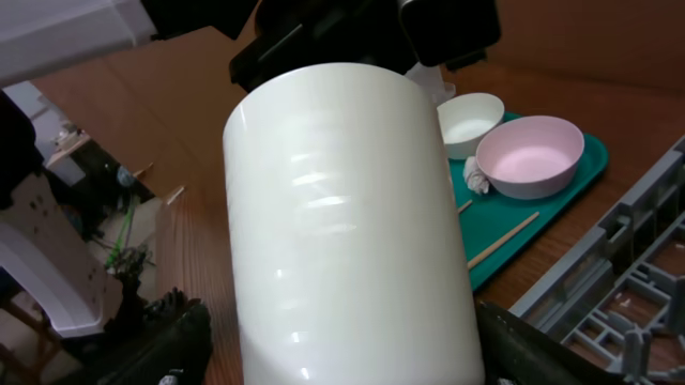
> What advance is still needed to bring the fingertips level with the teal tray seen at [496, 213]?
31.6 cm
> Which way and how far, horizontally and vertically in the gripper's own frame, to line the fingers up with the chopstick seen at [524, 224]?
21.6 cm to the right; 13.3 cm down
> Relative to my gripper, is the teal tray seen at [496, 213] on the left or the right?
right
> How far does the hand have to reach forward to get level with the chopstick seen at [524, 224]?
28.3 cm
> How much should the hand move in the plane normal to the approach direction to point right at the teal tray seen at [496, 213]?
19.6 cm to the right; 13.6 cm down
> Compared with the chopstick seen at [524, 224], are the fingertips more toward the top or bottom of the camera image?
bottom
